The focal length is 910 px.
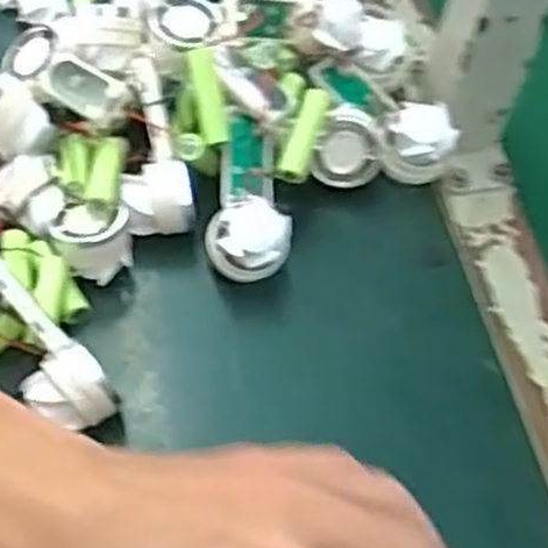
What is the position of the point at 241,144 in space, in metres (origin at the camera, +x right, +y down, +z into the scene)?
(-0.019, -0.069, 0.492)

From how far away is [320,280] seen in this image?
0.496 m

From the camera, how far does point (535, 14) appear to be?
48.1 centimetres

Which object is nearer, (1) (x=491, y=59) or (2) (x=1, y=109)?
(2) (x=1, y=109)

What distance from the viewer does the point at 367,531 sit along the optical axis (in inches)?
12.09

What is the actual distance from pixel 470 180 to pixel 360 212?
6.7 cm

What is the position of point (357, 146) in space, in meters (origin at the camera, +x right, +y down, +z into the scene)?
(0.044, -0.069, 0.510)

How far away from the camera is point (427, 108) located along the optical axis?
1.702 ft

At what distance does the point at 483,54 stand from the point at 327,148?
9.2cm

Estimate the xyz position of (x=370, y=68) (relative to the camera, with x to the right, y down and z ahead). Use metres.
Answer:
(0.055, -0.120, 0.555)

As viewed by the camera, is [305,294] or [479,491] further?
[305,294]

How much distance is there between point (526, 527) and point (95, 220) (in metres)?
0.252

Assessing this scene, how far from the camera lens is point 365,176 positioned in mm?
515

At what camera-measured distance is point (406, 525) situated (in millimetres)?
322

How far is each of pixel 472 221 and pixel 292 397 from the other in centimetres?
15.2

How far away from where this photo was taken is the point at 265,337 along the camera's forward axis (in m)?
0.476

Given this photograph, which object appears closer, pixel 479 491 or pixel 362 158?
pixel 479 491

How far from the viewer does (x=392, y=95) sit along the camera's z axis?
0.565m

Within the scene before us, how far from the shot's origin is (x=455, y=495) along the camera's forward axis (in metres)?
0.433

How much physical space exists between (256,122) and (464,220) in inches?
5.14

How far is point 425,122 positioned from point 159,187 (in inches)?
5.90
